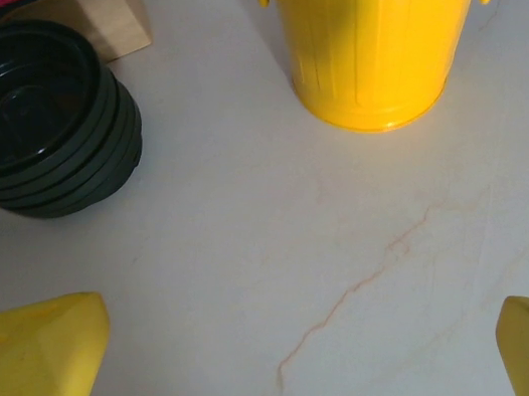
- side shift to align with the yellow bucket-shaped metal pot at (375,23): Right 2.8 cm.
- remaining gripper advance to the yellow bucket-shaped metal pot at (375,23): 9.3 cm.
